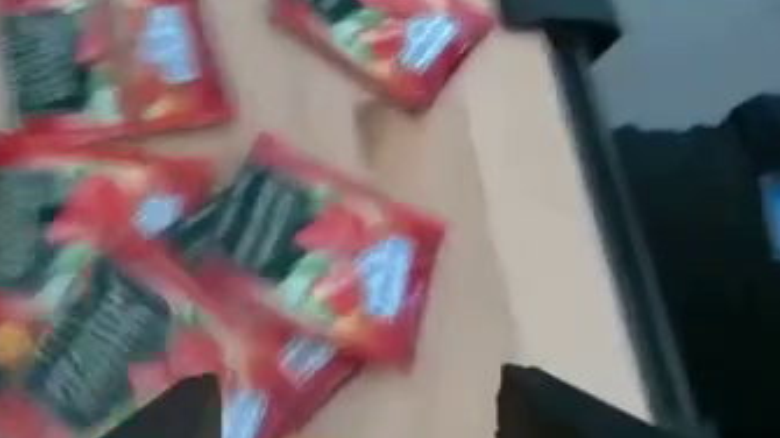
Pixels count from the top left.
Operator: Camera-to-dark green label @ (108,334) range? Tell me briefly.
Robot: 9 inches or so.
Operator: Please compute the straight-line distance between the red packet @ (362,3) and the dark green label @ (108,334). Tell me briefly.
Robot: Looks like 7 inches.
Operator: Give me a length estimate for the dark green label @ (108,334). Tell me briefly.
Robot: I make the dark green label @ (108,334) about 2 inches.
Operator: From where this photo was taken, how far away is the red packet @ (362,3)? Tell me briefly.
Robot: Looks like 12 inches.
